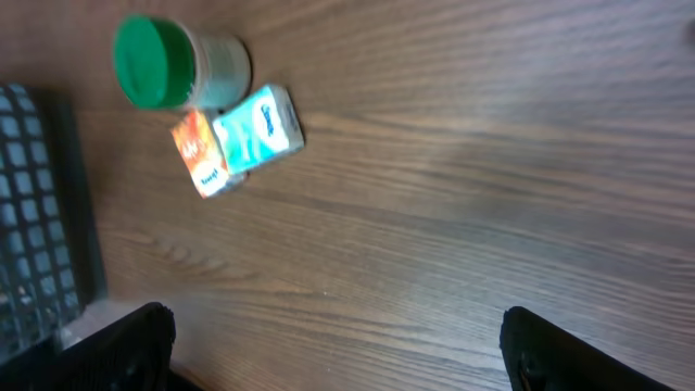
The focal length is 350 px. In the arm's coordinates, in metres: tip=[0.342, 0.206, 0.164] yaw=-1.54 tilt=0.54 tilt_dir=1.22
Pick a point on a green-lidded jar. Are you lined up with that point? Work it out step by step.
Green-lidded jar: pixel (181, 68)
Where the gripper would land: (468, 194)
Offset right in the picture ≈ -0.192 m
Offset up in the picture ≈ 0.084 m
Picture right, in the arm's axes = (cos(yaw), sin(yaw)) = (cos(-1.54), sin(-1.54)) = (0.031, -1.000)
Picture up, in the arm's axes = (-sin(yaw), cos(yaw)) = (1.000, 0.031)
Move = offset right × picture right + offset up × picture up = -0.192 × (0.031, -1.000) + 0.084 × (1.000, 0.031) = (0.078, 0.195) m
Goal = tip + move = (0.342, 0.206) + (0.078, 0.195) = (0.420, 0.401) m
Length of the move = √(0.078² + 0.195²) = 0.210 m
Lined up (within 0.02 m)? 0.210 ≥ 0.02, so no
